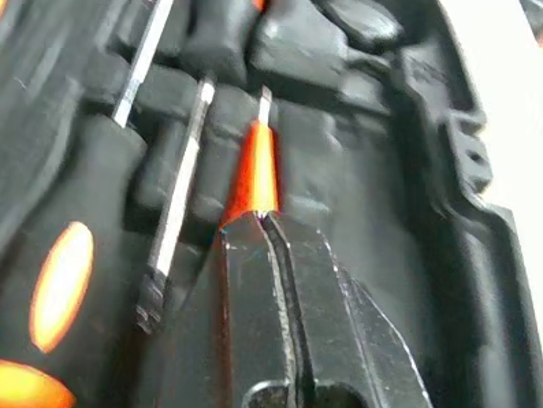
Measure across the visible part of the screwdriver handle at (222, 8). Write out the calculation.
True size ≈ 2.4 cm
Endpoints: (196, 2), (257, 17)
Apparent size = √((257 − 196)² + (17 − 2)²) = 63 px
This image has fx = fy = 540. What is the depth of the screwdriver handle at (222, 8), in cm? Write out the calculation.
Distance = focal length × true size ÷ apparent size = 540 × 2.4 ÷ 63 = 20.6 cm
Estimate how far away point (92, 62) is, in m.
0.163
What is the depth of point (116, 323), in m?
0.121
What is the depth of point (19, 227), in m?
0.123
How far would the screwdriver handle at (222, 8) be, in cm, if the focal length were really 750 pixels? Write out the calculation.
Distance = focal length × true size ÷ apparent size = 750 × 2.4 ÷ 63 = 28.6 cm
